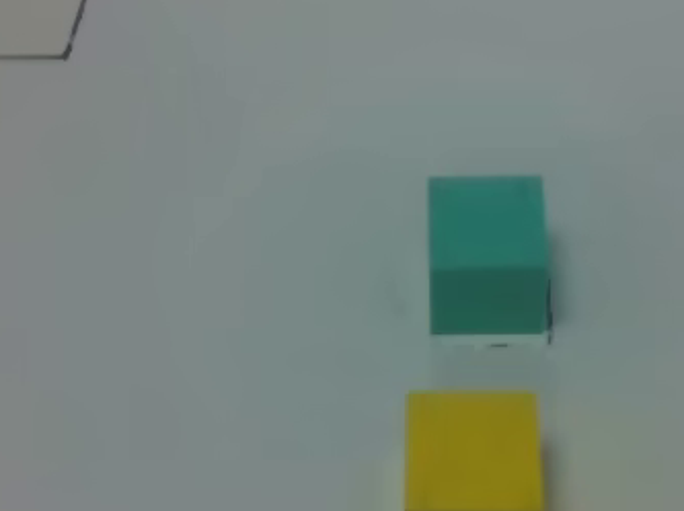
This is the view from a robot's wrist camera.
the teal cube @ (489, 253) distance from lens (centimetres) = 41.5
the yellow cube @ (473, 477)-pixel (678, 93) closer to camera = yellow cube @ (473, 477)
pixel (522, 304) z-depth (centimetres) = 42.6
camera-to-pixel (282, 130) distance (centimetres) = 51.5
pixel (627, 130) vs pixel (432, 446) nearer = pixel (432, 446)
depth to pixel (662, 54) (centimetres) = 53.2
